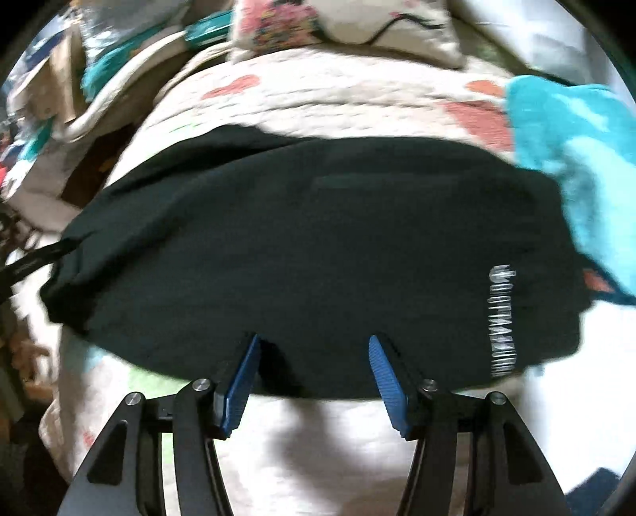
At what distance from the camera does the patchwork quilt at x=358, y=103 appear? 0.206 m
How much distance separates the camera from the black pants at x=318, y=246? 0.141 m
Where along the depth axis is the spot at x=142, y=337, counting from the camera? 0.144 m
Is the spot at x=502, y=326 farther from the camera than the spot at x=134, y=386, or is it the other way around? the spot at x=134, y=386
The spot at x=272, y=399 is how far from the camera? 0.131 m
